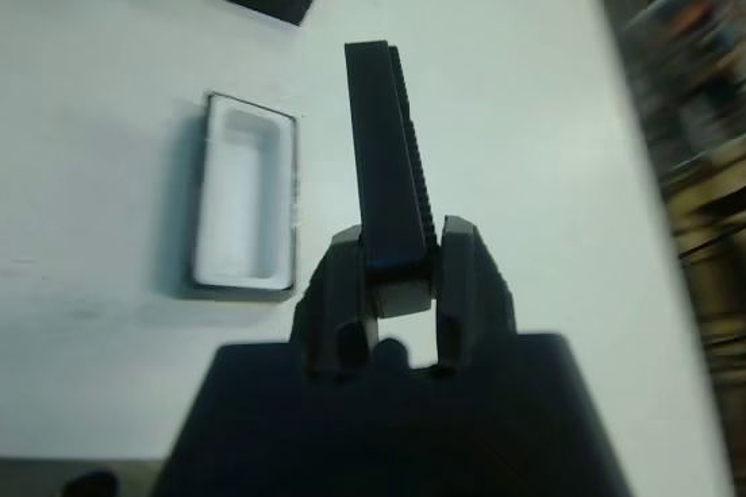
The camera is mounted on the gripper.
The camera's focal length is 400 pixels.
[request] will need to grip the box, how wide is it
(in centimetres) A rough figure will do. Leave out the unit.
[reply] 5
[request] Range to the box? (in centimetres) A rough figure will do. Leave out the unit.
[reply] 23
